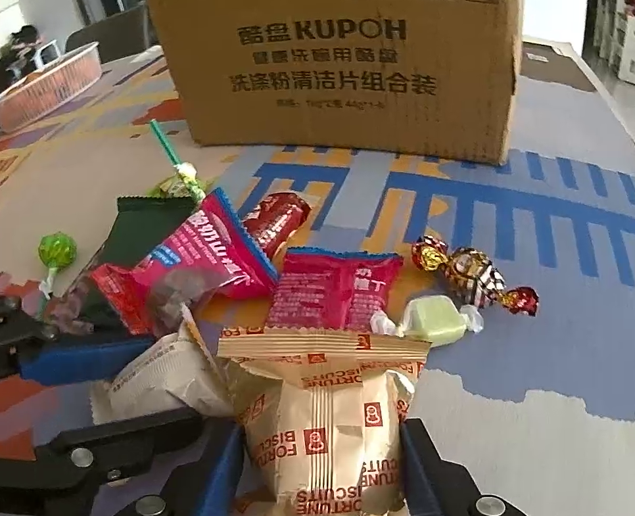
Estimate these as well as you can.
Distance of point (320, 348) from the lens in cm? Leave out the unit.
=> 11.7
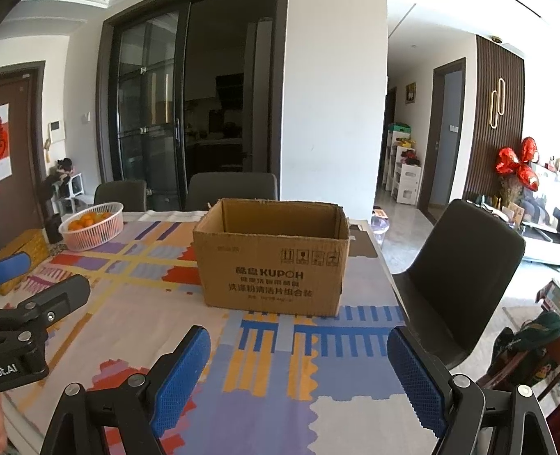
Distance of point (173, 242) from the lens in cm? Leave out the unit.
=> 66.3
